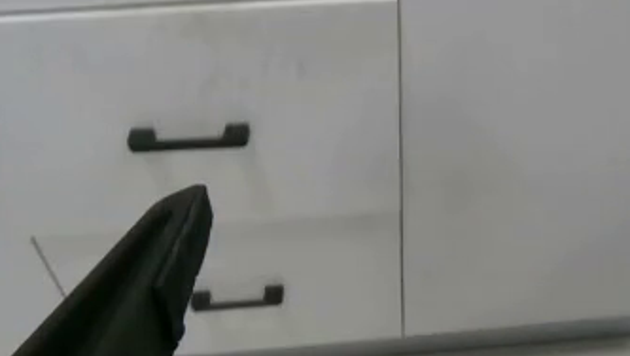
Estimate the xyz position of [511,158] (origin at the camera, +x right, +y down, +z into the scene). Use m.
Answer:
(0.192, -0.020, 0.596)

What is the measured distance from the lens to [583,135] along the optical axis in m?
0.581

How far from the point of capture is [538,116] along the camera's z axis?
1.867 feet

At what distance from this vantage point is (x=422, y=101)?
56.2 centimetres

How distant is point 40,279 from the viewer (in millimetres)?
677

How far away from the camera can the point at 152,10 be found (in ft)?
1.706

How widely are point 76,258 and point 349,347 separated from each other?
350mm

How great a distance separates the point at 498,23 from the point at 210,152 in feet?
0.907

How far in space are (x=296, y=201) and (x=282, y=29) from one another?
0.569ft

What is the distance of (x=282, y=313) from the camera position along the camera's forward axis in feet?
2.351

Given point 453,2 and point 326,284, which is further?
point 326,284

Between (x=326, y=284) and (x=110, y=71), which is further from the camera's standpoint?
(x=326, y=284)

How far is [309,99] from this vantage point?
0.556m

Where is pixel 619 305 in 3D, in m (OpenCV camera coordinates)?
(0.379, 0.158, 0.725)

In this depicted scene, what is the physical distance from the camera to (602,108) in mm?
565

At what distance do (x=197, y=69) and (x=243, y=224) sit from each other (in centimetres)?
16.8

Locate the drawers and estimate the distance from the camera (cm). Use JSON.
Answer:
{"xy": [180, 82], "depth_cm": 54.8}

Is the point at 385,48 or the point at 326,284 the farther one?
the point at 326,284
